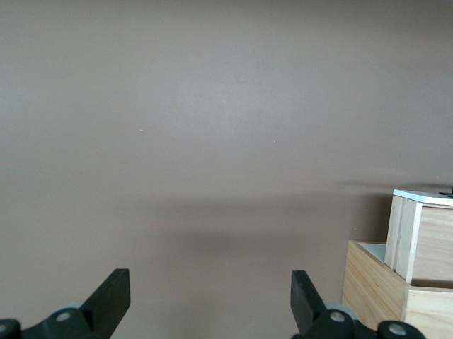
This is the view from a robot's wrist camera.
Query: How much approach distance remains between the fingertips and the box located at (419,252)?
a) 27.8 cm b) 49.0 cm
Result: a
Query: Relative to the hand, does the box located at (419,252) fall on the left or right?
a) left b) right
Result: b
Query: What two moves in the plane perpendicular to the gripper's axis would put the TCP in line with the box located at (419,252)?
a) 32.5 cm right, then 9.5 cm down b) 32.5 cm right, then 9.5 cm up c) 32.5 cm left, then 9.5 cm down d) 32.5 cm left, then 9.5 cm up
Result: a
